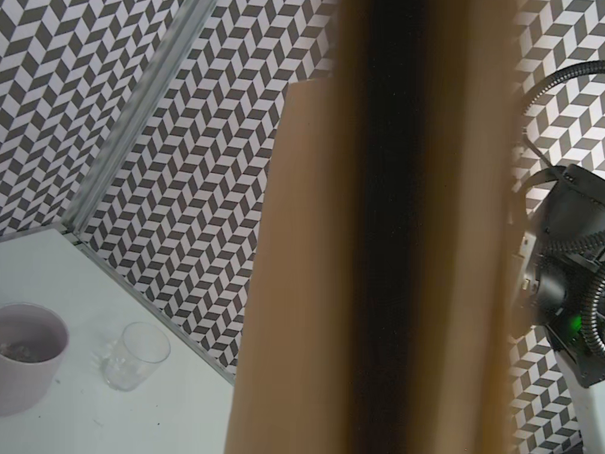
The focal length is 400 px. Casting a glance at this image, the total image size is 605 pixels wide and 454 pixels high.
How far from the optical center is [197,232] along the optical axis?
0.78 metres

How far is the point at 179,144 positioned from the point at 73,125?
0.17 metres

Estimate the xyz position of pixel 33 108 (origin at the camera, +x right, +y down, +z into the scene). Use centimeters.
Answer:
(-36.2, -14.9, 57.0)

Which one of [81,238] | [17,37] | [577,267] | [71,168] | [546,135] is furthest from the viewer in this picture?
[81,238]

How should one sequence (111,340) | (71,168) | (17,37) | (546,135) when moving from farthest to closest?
1. (71,168)
2. (111,340)
3. (546,135)
4. (17,37)

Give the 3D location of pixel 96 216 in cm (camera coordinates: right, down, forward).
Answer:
(-40.0, -1.6, 81.4)

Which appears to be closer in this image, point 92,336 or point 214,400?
point 92,336

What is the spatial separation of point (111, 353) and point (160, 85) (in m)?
0.42

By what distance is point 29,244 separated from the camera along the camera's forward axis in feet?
2.27

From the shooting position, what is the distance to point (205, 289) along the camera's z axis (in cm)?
79.9

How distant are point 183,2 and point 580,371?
0.70m

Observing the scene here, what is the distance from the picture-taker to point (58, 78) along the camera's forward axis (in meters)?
0.57

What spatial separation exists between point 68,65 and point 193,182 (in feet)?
0.85

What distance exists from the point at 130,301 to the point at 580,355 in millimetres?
687

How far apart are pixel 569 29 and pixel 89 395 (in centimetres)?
86.7

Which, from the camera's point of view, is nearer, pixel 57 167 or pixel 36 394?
pixel 36 394

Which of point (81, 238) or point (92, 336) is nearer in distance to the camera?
point (92, 336)

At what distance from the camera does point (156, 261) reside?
808mm

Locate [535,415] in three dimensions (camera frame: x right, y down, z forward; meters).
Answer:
(0.433, 0.327, 0.718)

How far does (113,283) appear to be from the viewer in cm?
75.4

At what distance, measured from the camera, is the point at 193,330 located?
0.82m

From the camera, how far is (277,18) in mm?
670

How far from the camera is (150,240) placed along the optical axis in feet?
2.63
